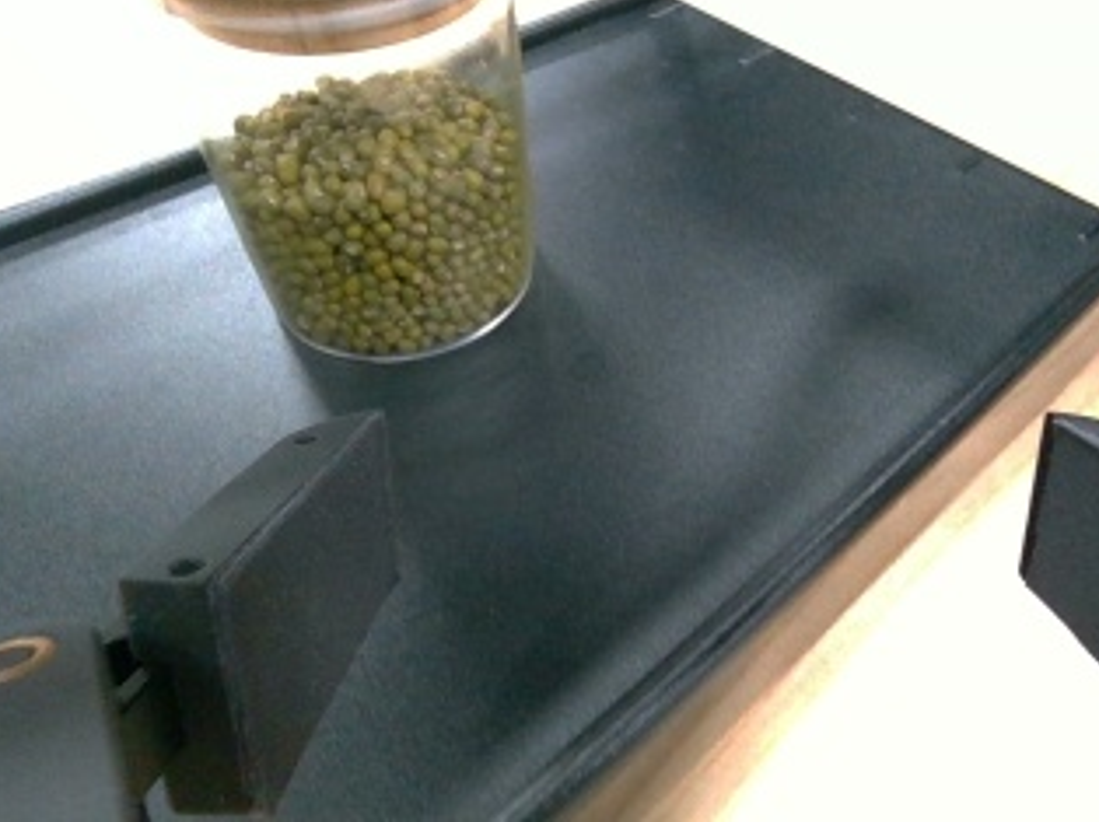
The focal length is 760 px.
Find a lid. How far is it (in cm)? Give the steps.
Position in the image: (302, 19)
Endpoints: (187, 19), (453, 19)
Span in the image = 453 - 187 = 266 px
Actual span ~ 3.9 cm
Distance from the camera = focal length * actual span / span in the image = 760 * 3.9 / 266 = 11.1 cm
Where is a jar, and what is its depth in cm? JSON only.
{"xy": [358, 75], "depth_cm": 12.3}
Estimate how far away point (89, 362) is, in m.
0.170
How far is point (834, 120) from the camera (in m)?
0.239
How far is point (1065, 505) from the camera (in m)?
0.087
